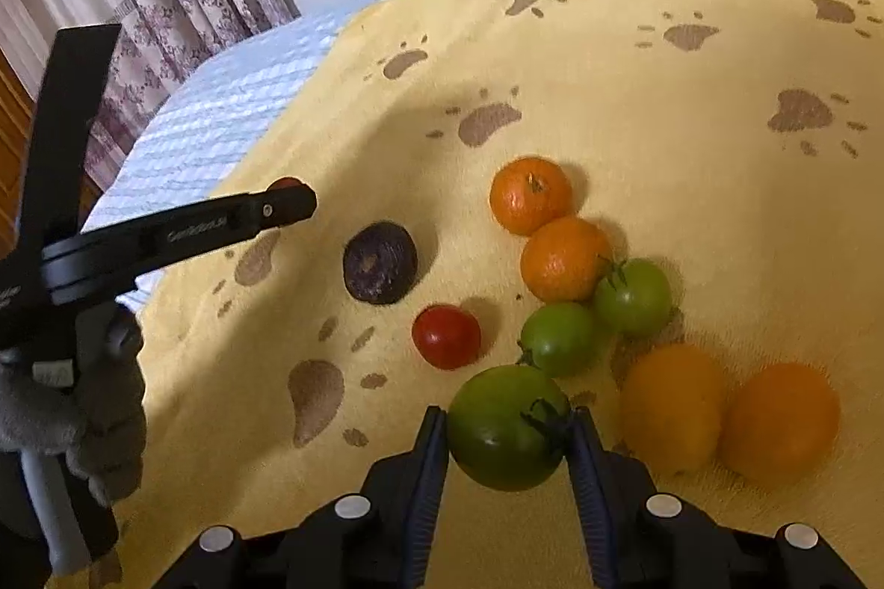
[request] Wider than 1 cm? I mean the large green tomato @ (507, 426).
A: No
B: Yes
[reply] B: Yes
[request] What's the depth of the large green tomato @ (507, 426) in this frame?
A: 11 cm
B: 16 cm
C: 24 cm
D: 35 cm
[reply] A: 11 cm
